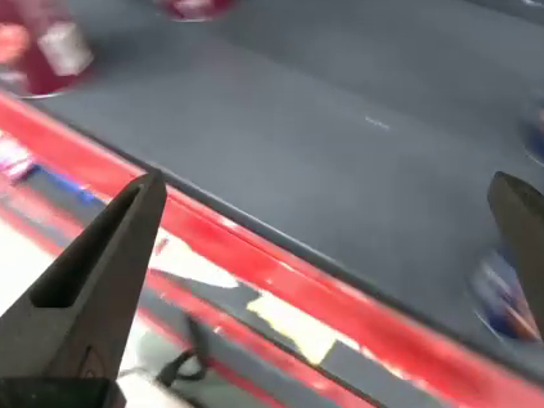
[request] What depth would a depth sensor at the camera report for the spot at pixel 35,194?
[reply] 787 mm
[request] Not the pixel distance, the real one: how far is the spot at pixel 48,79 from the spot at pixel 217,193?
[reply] 165 mm
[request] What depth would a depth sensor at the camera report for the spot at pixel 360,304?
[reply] 243 mm
